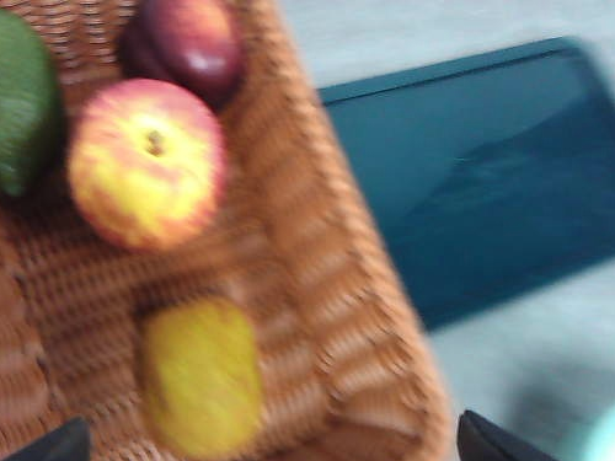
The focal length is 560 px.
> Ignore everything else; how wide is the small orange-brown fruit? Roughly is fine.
The physical width of the small orange-brown fruit comes out to 5 cm.
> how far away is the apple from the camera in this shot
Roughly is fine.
The range from the camera to the apple is 23 cm.
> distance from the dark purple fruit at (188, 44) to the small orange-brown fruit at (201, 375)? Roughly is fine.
The actual distance between the dark purple fruit and the small orange-brown fruit is close to 15 cm.
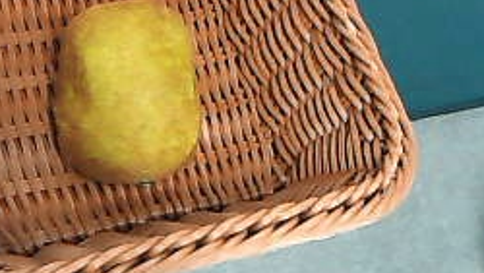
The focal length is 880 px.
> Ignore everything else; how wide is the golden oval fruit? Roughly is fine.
The physical width of the golden oval fruit comes out to 5 cm.
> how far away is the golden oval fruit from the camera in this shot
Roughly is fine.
The range from the camera to the golden oval fruit is 32 cm.
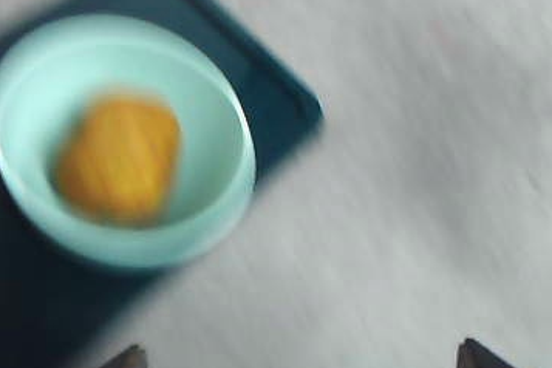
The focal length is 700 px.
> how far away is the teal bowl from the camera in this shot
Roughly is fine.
The range from the camera to the teal bowl is 35 cm.
